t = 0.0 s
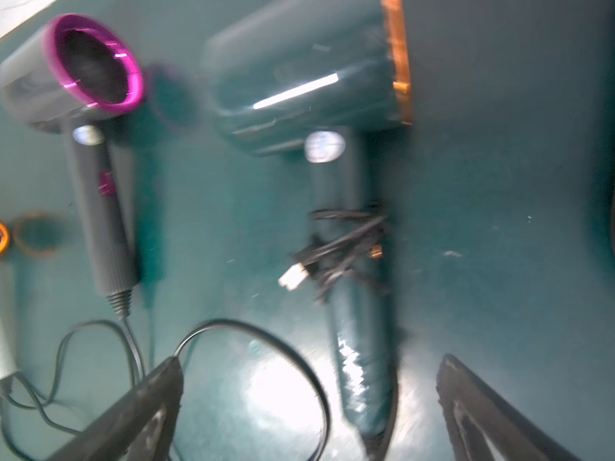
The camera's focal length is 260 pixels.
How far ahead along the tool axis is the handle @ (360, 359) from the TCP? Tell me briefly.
Approximately 4.2 centimetres.
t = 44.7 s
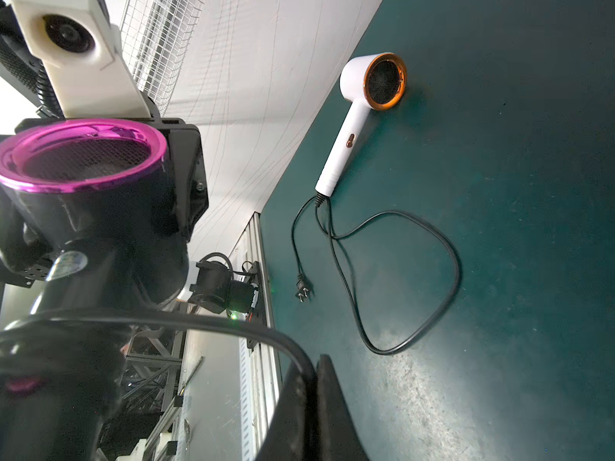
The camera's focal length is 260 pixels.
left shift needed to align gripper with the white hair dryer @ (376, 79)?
Nope
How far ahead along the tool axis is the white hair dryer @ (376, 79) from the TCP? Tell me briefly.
That'd be 41.8 centimetres.
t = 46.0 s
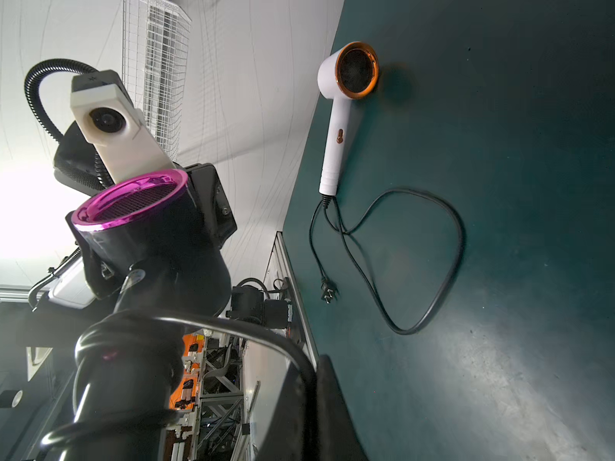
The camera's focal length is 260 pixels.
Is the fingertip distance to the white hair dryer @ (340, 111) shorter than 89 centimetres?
Yep
